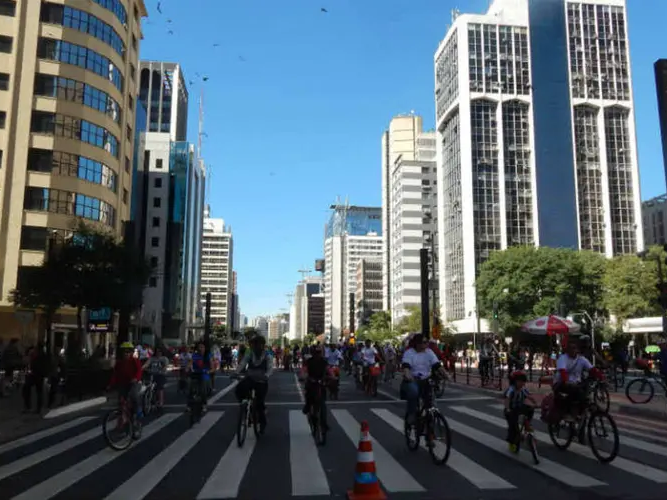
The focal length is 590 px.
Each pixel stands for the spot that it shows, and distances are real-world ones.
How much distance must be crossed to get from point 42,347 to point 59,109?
3433 cm

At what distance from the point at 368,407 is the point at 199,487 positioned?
10067 millimetres

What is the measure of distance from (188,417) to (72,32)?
4073cm

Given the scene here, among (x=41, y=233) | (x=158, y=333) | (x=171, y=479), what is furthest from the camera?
(x=158, y=333)

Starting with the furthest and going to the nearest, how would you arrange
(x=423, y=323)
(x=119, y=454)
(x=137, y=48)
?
(x=137, y=48) → (x=423, y=323) → (x=119, y=454)

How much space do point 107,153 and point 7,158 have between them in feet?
24.4

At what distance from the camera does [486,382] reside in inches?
949

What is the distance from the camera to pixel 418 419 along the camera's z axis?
9141mm

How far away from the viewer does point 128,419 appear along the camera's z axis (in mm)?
9993

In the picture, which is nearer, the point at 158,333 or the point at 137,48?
the point at 137,48

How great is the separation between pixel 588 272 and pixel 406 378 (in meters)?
53.0

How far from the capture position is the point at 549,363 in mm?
31817

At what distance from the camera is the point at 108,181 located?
4775cm

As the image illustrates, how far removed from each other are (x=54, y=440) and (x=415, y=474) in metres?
7.05

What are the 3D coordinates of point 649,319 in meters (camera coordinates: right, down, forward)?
(25.33, 5.58, 48.15)

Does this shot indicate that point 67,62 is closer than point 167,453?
No

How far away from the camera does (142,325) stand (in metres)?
72.2

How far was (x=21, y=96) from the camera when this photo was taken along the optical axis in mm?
43483

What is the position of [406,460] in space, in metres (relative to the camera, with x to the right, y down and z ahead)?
(1.05, 3.05, 8.60)

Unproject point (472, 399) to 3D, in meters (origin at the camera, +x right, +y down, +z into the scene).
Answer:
(4.44, 4.78, 19.06)

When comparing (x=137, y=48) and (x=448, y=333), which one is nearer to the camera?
(x=137, y=48)

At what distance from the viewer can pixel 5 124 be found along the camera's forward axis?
42.9 meters

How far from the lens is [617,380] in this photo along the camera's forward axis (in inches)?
923
